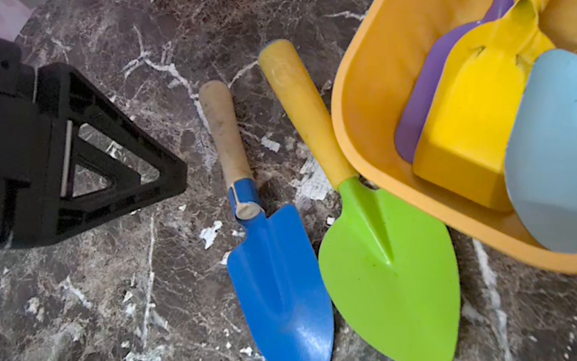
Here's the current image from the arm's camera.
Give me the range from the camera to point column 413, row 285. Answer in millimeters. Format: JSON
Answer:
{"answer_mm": 237}
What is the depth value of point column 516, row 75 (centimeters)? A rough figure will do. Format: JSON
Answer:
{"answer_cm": 21}
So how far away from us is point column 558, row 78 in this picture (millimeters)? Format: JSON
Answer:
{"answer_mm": 190}
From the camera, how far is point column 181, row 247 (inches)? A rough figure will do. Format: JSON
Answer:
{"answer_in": 14}
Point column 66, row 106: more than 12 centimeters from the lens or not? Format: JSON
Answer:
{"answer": true}
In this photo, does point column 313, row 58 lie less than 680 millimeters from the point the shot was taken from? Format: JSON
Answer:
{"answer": true}
